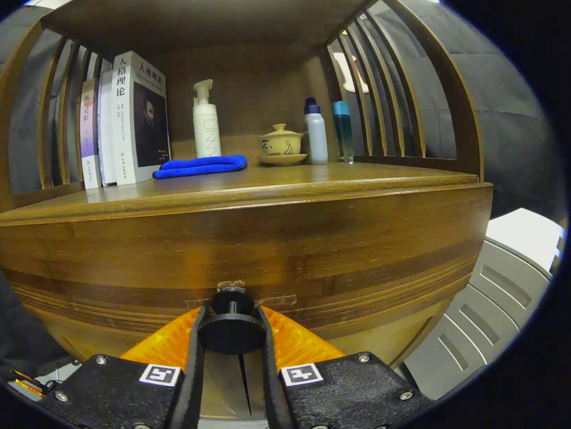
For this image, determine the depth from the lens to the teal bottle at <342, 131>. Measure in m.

It's roughly 0.404m from the lens.

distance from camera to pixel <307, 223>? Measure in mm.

Pixel <307, 223> sits about 127mm away.

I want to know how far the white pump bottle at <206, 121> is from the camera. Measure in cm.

33.0cm or so.

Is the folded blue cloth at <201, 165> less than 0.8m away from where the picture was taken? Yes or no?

yes

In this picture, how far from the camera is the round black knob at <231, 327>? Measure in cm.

Looks like 9.8cm.

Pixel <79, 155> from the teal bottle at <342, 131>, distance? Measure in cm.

My estimate is 47.2cm.

